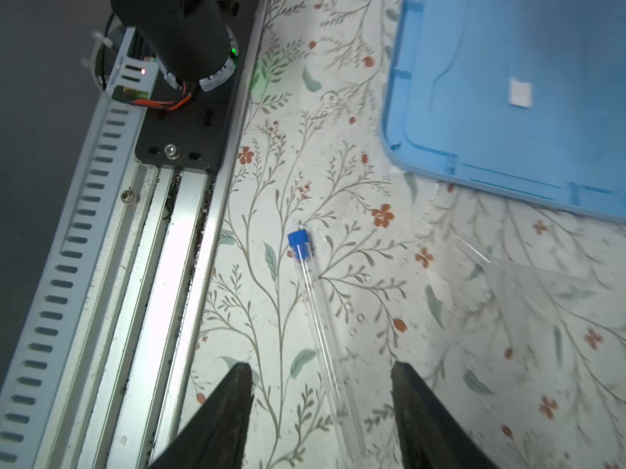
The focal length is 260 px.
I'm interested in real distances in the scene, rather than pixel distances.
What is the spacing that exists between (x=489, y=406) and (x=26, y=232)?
1.268 ft

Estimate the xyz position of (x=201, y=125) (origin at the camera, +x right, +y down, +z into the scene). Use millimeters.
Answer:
(-96, -88, 228)

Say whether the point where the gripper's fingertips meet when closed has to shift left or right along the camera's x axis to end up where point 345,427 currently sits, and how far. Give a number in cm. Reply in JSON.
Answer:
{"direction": "right", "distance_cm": 2.1}

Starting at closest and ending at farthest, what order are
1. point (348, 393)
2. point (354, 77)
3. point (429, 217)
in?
point (348, 393)
point (429, 217)
point (354, 77)

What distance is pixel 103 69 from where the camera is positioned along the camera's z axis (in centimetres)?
25.3

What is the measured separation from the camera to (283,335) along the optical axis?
0.671 ft

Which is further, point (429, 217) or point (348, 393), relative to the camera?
point (429, 217)

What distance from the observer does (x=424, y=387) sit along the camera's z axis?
3.10 inches

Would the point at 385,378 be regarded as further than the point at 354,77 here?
No

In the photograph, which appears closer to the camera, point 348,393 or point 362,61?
point 348,393

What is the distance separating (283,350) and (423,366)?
10.7cm

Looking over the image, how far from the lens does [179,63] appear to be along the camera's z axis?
20.6cm

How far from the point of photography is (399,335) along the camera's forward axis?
0.20 m

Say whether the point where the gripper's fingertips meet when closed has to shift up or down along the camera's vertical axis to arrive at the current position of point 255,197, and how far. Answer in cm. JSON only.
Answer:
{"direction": "up", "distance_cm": 7.8}

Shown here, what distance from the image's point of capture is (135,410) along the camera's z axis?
19.8 centimetres

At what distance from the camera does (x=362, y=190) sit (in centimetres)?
22.4

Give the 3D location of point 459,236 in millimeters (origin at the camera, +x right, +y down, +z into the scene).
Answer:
(122, 1, 214)

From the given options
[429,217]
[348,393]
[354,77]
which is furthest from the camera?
[354,77]

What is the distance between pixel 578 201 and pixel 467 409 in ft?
0.60

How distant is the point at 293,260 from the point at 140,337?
0.13 metres

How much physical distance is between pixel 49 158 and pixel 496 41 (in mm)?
421

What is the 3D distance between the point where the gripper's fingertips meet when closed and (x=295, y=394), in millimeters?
120

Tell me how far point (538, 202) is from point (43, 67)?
45.9cm

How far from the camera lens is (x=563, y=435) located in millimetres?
186

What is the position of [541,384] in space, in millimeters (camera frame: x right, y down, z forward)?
(172, 105, 193)

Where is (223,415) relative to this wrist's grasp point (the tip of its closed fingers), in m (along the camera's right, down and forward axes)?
(-0.026, -0.004, -0.024)

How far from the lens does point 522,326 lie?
20.0 cm
